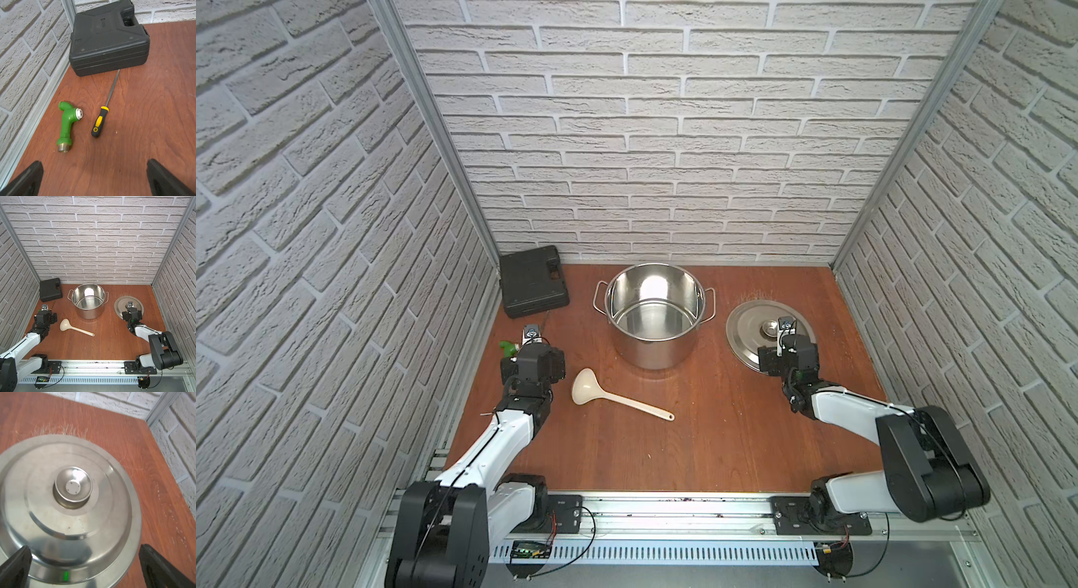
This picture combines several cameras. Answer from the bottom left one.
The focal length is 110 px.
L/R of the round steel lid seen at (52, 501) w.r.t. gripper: Left
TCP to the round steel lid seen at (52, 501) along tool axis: 0.068 metres
